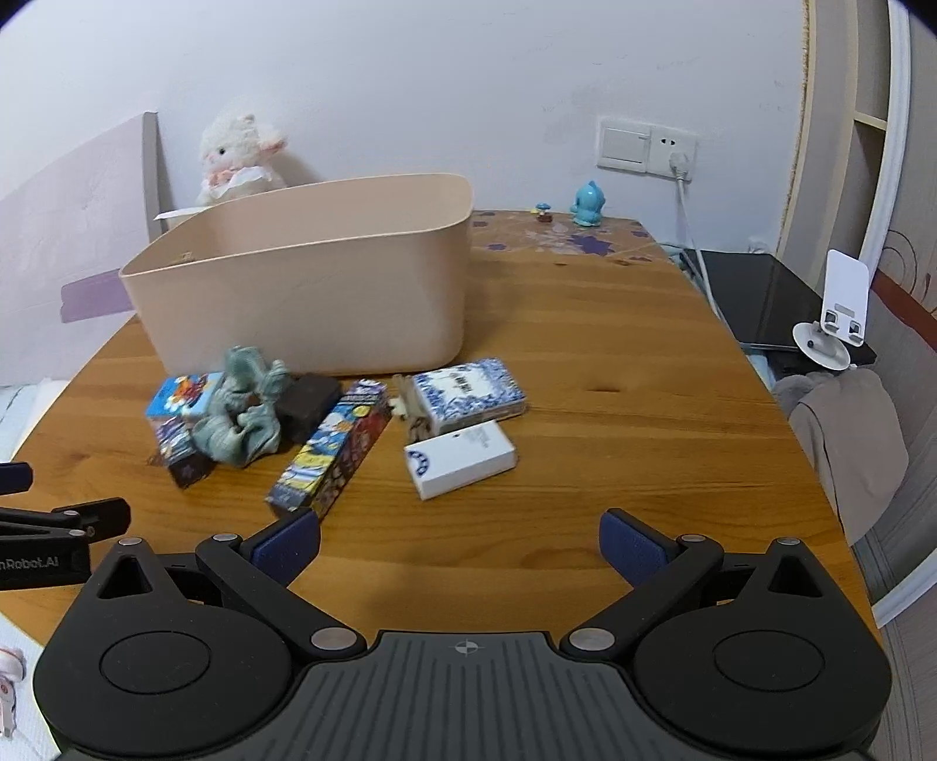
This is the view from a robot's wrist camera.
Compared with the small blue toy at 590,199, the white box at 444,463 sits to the left in the photo.
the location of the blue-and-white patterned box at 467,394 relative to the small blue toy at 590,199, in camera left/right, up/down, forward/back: 18.6 centimeters to the left, 30.7 centimeters down and 29.8 centimeters back
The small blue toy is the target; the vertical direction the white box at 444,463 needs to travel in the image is up.
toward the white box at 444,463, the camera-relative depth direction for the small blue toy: closer
